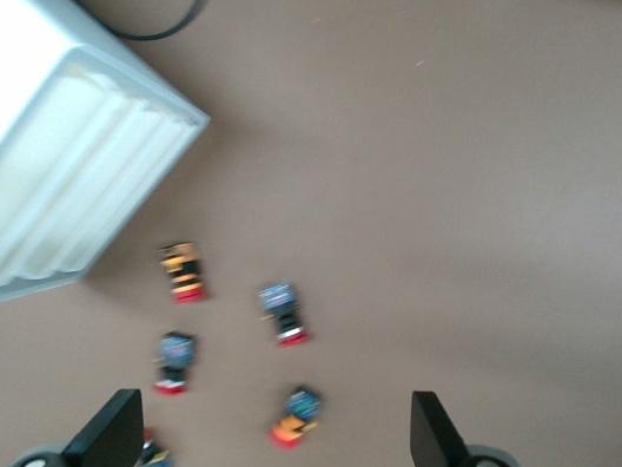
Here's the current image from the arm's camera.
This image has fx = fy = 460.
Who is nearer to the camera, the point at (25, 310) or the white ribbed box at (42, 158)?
white ribbed box at (42, 158)
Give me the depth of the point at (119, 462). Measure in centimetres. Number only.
13
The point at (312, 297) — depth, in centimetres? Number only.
59
